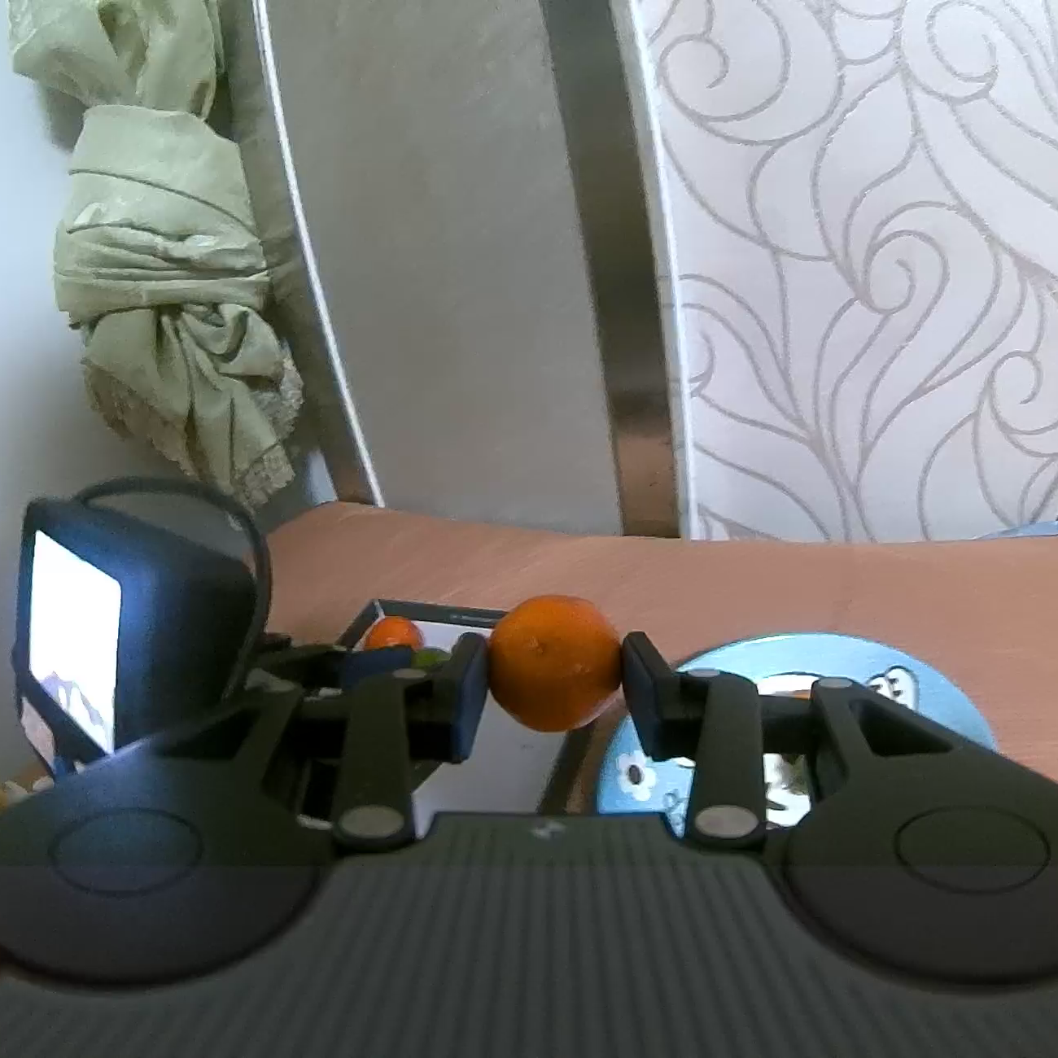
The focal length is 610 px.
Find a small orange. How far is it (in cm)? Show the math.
Location: (552, 652)
Edges: (555, 595), (555, 732)
Size in the image = 732 - 595 = 137 px
Actual size ≈ 3.1 cm
Distance from the camera = focal length × actual size / size in the image = 610 × 3.1 / 137 = 13.8 cm
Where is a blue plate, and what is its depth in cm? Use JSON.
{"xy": [778, 662], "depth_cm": 32.9}
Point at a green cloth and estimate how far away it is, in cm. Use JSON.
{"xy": [159, 262], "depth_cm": 44.5}
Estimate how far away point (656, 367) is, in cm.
46.9
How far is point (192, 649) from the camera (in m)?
0.111
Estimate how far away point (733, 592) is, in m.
0.421
